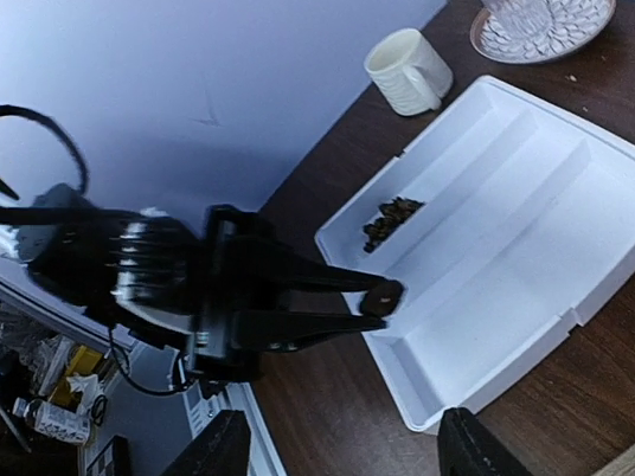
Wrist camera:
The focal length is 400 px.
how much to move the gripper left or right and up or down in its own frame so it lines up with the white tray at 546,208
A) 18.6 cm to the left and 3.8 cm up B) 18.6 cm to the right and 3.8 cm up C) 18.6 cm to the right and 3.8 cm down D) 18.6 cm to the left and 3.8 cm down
C)
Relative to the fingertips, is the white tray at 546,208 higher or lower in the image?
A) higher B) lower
A)
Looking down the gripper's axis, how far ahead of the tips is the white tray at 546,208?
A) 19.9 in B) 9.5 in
B)
